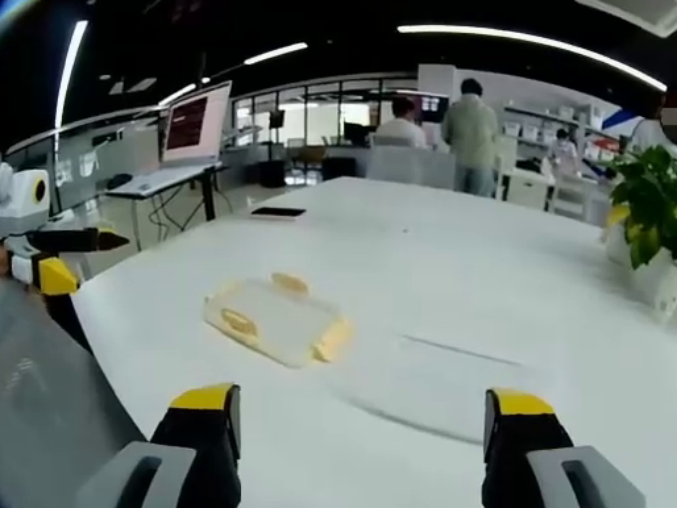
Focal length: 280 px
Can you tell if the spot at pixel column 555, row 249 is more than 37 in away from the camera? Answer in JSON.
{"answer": false}
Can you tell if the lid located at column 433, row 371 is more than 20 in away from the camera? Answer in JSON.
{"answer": false}
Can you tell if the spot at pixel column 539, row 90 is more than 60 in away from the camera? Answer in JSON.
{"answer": true}
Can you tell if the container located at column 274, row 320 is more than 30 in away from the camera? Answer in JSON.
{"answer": false}
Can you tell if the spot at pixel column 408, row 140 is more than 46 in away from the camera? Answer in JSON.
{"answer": true}
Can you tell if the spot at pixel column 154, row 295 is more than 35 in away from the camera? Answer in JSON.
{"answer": false}
